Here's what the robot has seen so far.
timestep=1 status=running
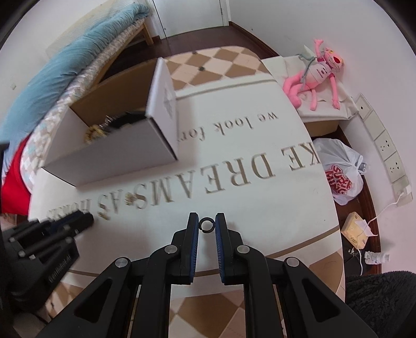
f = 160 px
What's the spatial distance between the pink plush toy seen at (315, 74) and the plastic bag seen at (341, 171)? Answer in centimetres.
41.3
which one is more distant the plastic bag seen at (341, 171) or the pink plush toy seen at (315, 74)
pink plush toy
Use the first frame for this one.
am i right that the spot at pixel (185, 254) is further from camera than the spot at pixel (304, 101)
no
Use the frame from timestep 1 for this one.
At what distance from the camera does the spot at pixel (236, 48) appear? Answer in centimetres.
28.8
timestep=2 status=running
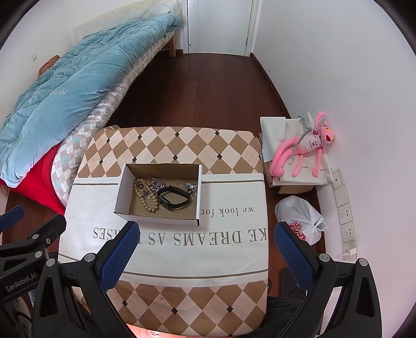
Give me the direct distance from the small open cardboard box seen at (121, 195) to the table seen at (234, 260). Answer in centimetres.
28.8
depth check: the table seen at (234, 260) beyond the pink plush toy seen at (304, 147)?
no
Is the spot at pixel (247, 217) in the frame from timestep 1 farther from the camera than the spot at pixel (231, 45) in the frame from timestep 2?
no
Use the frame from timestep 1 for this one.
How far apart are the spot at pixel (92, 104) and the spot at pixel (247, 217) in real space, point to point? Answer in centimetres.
27.1
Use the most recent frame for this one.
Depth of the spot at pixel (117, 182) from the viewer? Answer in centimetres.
39.3
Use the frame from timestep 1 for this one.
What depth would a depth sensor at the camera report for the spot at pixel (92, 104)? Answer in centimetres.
19.5
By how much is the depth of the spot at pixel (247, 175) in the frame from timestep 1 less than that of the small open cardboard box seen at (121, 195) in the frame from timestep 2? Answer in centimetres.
15.8
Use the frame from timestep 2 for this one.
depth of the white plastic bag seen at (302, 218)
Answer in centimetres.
64.1
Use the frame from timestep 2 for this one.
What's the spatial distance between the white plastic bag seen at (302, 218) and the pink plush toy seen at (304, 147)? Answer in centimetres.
35.8
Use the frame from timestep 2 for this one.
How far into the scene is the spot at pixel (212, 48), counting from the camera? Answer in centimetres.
179.3
